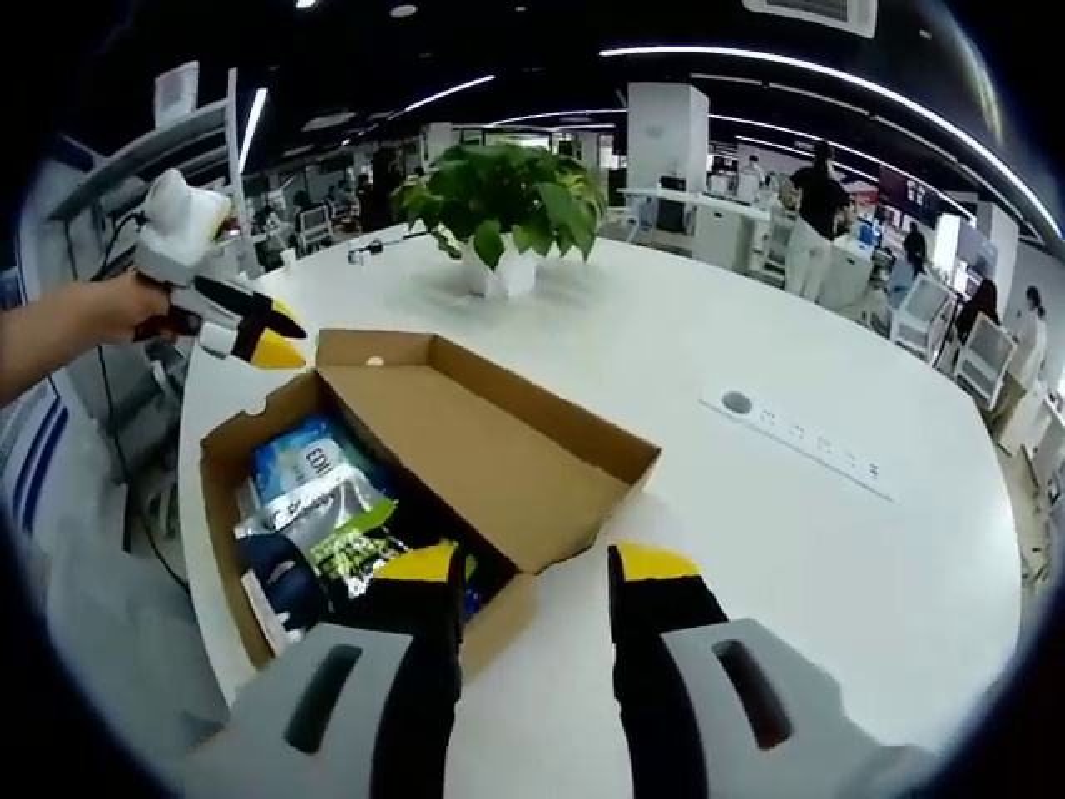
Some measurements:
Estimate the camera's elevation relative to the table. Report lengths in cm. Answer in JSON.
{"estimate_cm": 24.8}

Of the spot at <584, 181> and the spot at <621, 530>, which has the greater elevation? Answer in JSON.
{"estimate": "spot at <584, 181>"}

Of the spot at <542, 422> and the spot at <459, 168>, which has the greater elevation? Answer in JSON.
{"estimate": "spot at <459, 168>"}

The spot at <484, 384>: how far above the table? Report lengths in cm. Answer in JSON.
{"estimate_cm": 3.1}

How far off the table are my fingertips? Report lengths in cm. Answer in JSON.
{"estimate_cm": 12.5}

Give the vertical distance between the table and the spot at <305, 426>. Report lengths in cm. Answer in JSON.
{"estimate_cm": 3.9}

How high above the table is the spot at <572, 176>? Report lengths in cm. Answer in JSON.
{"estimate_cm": 22.2}

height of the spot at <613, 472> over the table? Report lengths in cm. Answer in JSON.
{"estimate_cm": 1.8}

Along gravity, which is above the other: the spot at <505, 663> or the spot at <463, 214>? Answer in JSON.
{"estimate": "spot at <463, 214>"}

